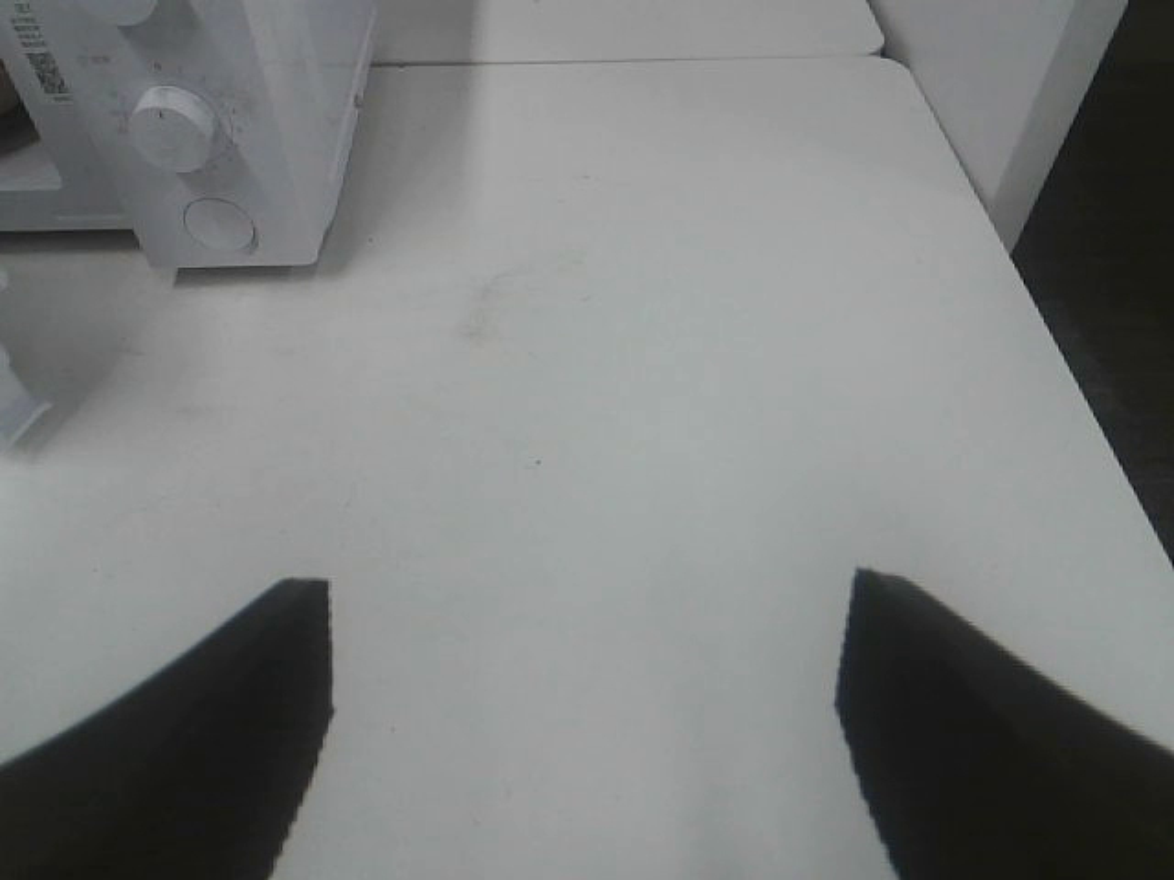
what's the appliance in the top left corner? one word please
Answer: microwave
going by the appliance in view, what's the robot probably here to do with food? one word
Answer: heating
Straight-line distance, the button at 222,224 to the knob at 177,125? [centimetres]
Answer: 7.1
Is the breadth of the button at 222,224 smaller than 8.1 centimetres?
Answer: Yes
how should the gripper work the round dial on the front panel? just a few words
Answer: grip it lightly and twist
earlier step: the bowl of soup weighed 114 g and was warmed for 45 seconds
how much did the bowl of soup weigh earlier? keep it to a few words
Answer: 114 g
